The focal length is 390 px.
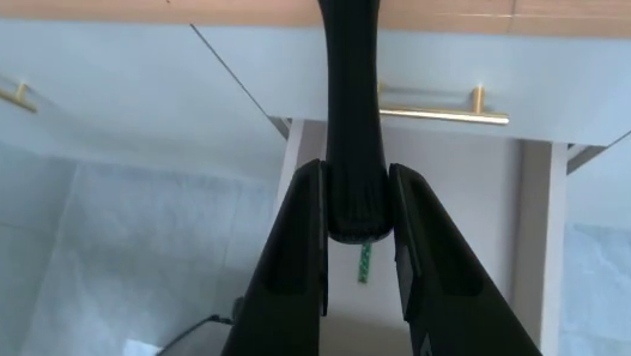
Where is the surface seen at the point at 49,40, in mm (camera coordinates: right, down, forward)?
(-261, -135, 393)

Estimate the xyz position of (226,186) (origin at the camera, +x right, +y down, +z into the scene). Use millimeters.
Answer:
(-266, 27, 1185)

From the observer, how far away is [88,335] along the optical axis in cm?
119.8

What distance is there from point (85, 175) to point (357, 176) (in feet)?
4.477

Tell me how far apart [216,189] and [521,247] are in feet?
2.860

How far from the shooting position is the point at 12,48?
0.425 metres

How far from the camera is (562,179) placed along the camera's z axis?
0.483 meters

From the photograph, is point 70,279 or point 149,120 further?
point 70,279

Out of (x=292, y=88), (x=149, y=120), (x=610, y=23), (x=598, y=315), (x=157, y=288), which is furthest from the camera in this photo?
(x=157, y=288)

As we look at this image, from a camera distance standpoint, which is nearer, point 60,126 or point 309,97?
point 309,97

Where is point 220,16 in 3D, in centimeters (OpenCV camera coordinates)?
(-7.4, -12.6, 31.1)

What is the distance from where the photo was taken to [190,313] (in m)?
1.139

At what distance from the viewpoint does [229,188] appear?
118.4 cm

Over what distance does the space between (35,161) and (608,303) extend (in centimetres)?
153.2

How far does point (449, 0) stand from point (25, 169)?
1.226 metres

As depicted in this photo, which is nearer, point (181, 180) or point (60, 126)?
point (60, 126)

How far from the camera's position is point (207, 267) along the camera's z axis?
3.776 ft

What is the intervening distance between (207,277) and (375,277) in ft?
2.199

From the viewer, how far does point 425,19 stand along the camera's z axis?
0.908ft

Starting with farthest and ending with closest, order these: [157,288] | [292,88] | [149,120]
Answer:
[157,288] → [149,120] → [292,88]

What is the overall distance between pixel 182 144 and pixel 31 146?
633 mm

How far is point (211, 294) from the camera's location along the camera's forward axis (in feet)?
3.723

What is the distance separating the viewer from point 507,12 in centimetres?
26.6
